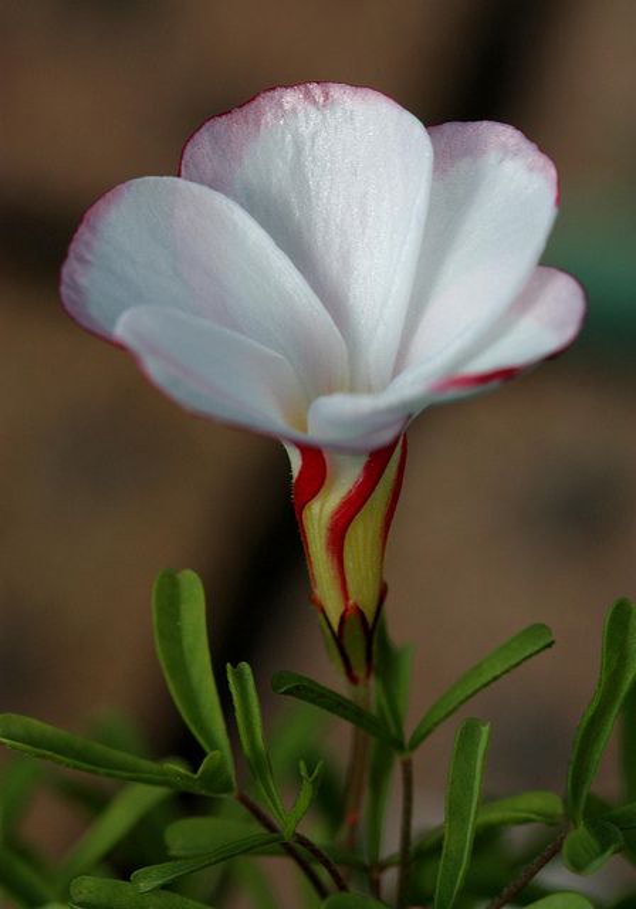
What is the direct line distance between the floral tube at column 347, row 541 and the narrow green leaf at column 393, row 720? Measure in mm.

20

How far is the flower petal at column 330, row 200 away from the white flower at column 330, row 271? Measure in mm.

4

i need the depth for the flower petal at column 330, row 200
Measure in mm.

116

